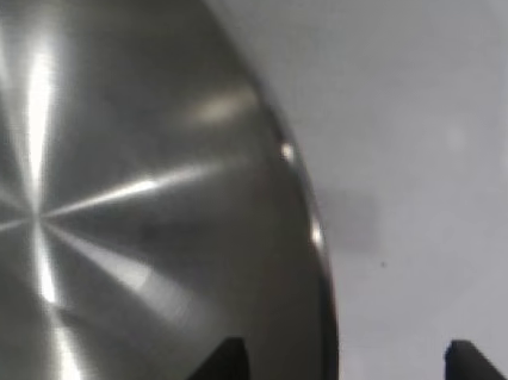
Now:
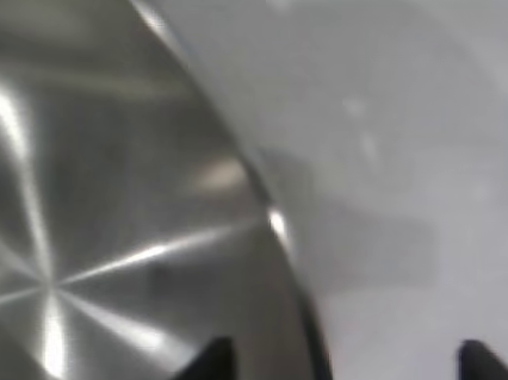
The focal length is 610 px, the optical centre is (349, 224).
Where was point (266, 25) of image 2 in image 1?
out of view
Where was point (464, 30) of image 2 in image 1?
out of view
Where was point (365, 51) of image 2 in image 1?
out of view
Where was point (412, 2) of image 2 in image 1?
out of view
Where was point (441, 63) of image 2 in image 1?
out of view
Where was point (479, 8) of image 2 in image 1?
out of view
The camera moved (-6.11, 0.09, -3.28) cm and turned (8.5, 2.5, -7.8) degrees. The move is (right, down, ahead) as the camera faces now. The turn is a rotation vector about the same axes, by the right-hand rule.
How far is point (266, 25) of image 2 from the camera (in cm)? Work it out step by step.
In image 1: out of view, so can't triangulate
Depth by eye: about 16.0 cm
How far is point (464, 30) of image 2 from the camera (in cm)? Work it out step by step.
In image 1: out of view, so can't triangulate
Depth by eye: about 15.5 cm
